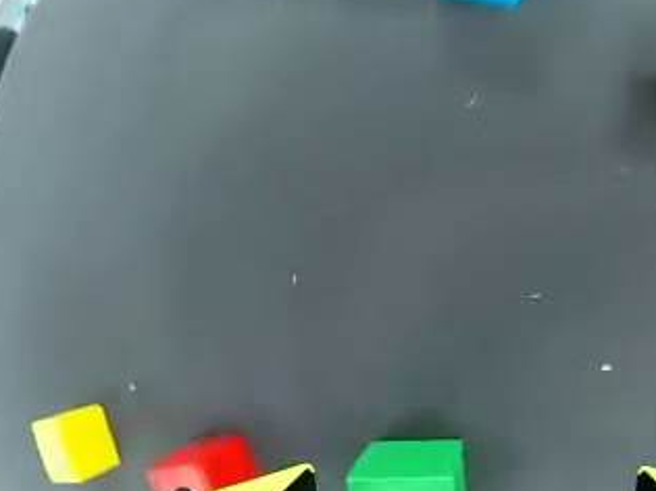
nearer item, the red cube located at (207, 467) vs the point at (619, 435) - The point at (619, 435).
the point at (642, 462) camera range - 3.9 inches.
the point at (178, 219) vs the point at (355, 267) nearer camera - The point at (355, 267).
depth at the point at (584, 450) - 4.3 inches.
the desk located at (415, 221) z distance from camera - 5.3 inches.
the point at (402, 421) camera distance - 5.2 inches.
depth of the point at (611, 23) - 4.6 inches.
